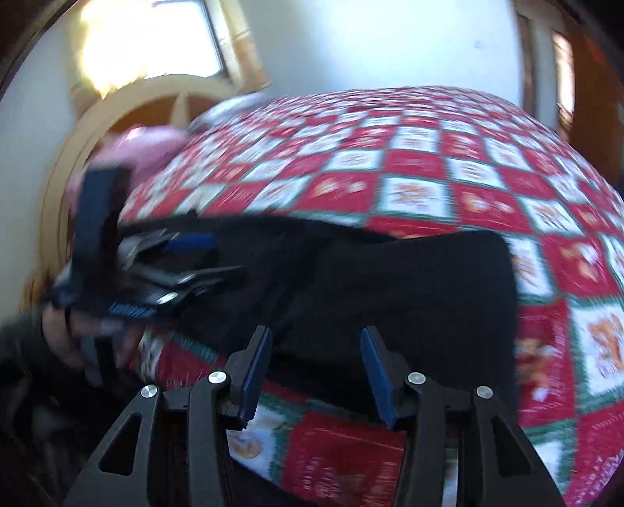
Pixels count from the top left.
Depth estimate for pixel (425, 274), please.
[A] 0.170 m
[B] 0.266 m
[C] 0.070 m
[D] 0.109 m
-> [A]
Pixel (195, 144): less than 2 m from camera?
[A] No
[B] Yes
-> [B]
